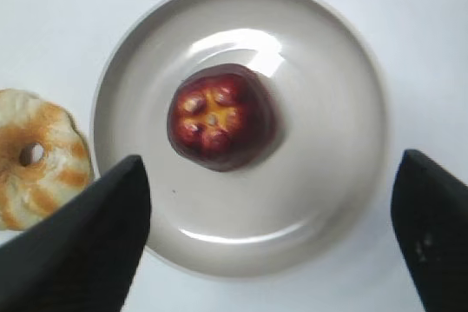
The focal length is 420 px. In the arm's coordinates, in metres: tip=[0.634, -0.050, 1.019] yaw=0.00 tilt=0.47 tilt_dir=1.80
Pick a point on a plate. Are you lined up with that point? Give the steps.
Plate: at (262, 218)
Spot straight below the gripper: (297, 142)
Gap right in the picture ≈ -0.026 m
Gap up in the picture ≈ -0.054 m
Picture right, in the arm's axes = (cos(yaw), sin(yaw)) = (cos(0.00), sin(0.00)) = (1.000, 0.000)
Picture up, in the arm's axes = (-sin(yaw), cos(yaw)) = (0.000, 1.000)
Move = gap right * picture right + gap up * picture up = -0.026 * (1.000, 0.000) + (-0.054) * (0.000, 1.000) = (-0.026, -0.054) m
Target = tip + move = (0.634, -0.050) + (-0.026, -0.054) = (0.608, -0.104) m
Length of the move = sqrt((-0.026)^2 + (-0.054)^2) = 0.060 m
Lined up (within 0.02 m)? 0.060 >= 0.02, so no
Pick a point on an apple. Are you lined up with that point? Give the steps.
Apple: at (221, 122)
Spot straight below the gripper: (297, 142)
Gap right in the picture ≈ -0.048 m
Gap up in the picture ≈ 0.015 m
Picture right, in the arm's axes = (cos(yaw), sin(yaw)) = (cos(0.00), sin(0.00)) = (1.000, 0.000)
Picture up, in the arm's axes = (-sin(yaw), cos(yaw)) = (0.000, 1.000)
Move = gap right * picture right + gap up * picture up = -0.048 * (1.000, 0.000) + 0.015 * (0.000, 1.000) = (-0.048, 0.015) m
Target = tip + move = (0.634, -0.050) + (-0.048, 0.015) = (0.586, -0.035) m
Length of the move = sqrt((-0.048)^2 + 0.015^2) = 0.050 m
Lined up (within 0.02 m)? 0.050 >= 0.02, so no
